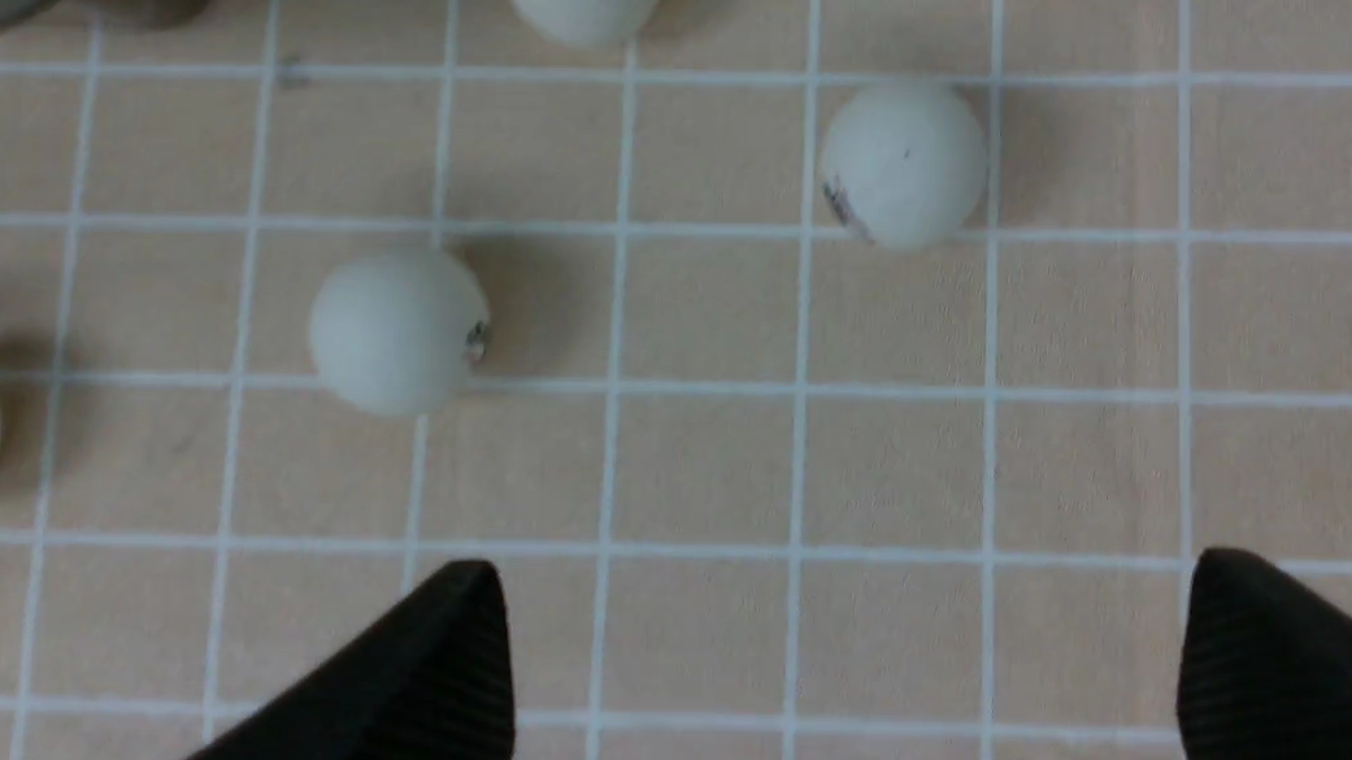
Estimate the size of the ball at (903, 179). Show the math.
Physical size ≈ 3.8 cm
Edges: (898, 248), (911, 82)
Size in pixels = √((911 − 898)² + (248 − 82)²) = 167 px
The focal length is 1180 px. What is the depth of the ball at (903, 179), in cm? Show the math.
Depth = focal length × physical size / size in pixels = 1180 × 3.8 / 167 = 26.9 cm
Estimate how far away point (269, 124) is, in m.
0.308
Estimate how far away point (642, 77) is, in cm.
30.6
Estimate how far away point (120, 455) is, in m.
0.300
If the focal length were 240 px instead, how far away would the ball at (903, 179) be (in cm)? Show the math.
Depth = focal length × physical size / size in pixels = 240 × 3.8 / 167 = 5.5 cm
